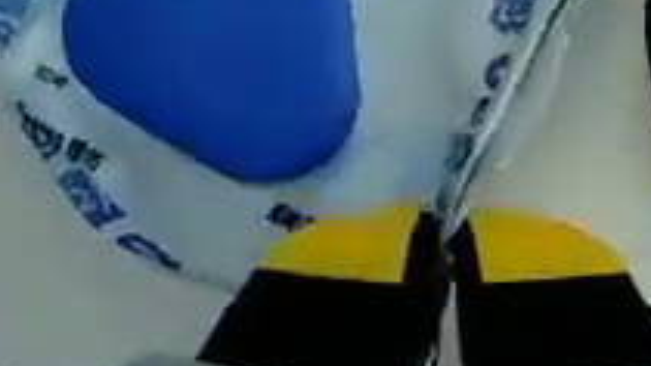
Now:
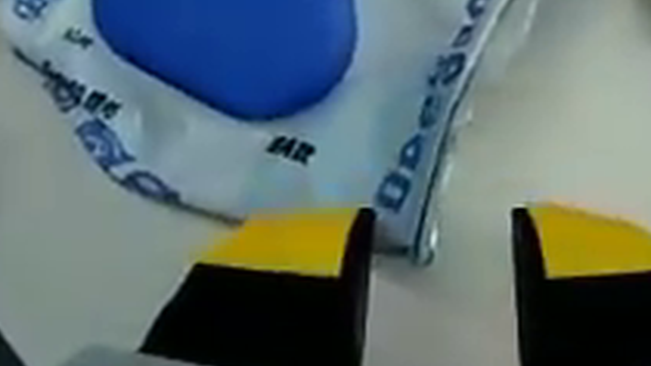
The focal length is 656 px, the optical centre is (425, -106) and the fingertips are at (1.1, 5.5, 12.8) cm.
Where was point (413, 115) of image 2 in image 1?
[427, 195]
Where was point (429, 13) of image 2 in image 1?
[443, 80]
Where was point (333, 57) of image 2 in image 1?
[334, 119]
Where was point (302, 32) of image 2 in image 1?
[298, 88]
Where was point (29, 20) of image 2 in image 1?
out of view
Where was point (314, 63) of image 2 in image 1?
[313, 125]
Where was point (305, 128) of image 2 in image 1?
[307, 197]
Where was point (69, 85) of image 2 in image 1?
[46, 130]
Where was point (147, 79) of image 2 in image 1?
[130, 128]
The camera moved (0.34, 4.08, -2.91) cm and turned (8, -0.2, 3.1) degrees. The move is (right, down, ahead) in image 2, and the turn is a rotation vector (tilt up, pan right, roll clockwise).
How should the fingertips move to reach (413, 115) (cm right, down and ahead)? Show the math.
In image 1: (427, 195)
Lens distortion: too large to triangulate
Depth by eye ≈ 14.6 cm
Right of the camera ≈ -0.3 cm
Down from the camera ≈ 5.1 cm
From the fingertips = (right, down, depth) - fingertips = (-0.3, 5.1, 14.6) - (1.1, 5.5, 12.8) = (-1.4, -0.4, 1.8) cm
Would closing now pinch that exact spot? no
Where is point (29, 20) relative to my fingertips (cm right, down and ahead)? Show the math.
In image 1: out of view, so can't triangulate
Depth by eye ≈ 22.0 cm
Right of the camera ≈ -15.5 cm
Down from the camera ≈ 4.9 cm
From the fingertips = (right, down, depth) - fingertips = (-15.5, 4.9, 22.0) - (1.1, 5.5, 12.8) = (-16.6, -0.6, 9.2) cm
Would closing now pinch that exact spot? no
